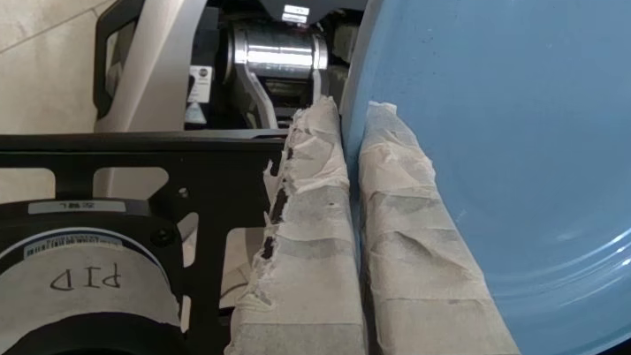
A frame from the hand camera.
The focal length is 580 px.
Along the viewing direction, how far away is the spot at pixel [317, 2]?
~0.876 m.
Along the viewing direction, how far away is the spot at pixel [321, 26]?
~0.936 m.
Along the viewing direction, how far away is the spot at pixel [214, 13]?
~0.858 m.
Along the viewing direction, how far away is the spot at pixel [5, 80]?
~0.987 m.
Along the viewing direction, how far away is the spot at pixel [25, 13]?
~0.951 m.
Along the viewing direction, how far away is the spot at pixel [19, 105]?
~1.015 m.
